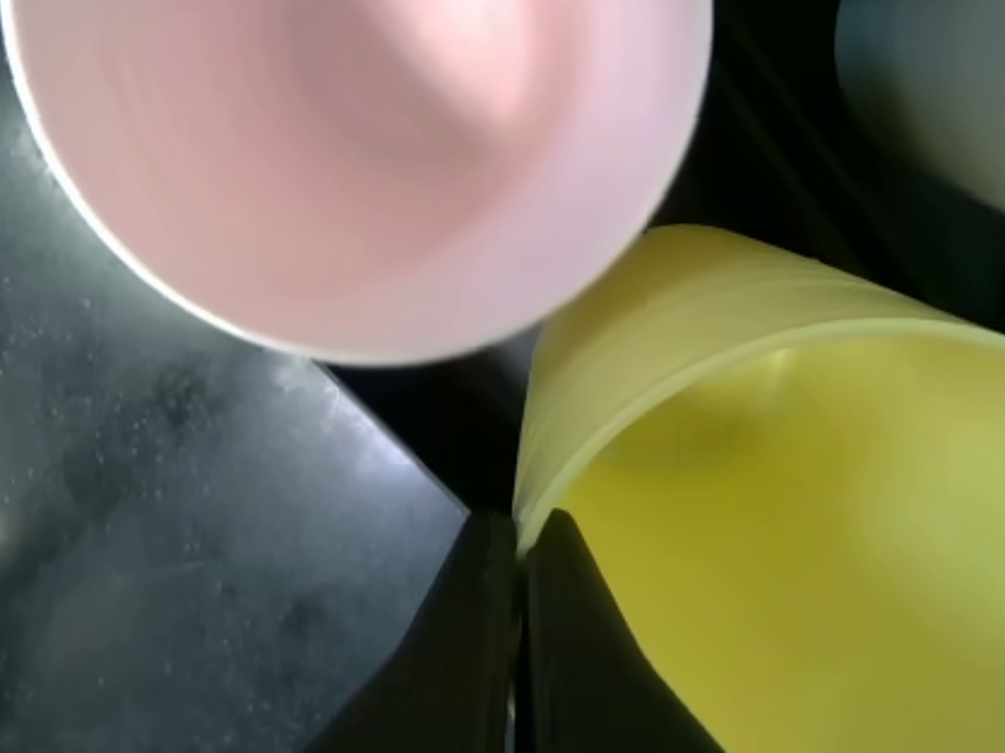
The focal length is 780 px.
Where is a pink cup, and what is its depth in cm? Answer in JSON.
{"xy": [361, 80], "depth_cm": 15.6}
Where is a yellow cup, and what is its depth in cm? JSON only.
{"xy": [864, 496], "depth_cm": 13.0}
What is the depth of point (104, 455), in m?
0.193
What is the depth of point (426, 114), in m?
0.161
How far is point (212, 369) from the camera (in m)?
0.190
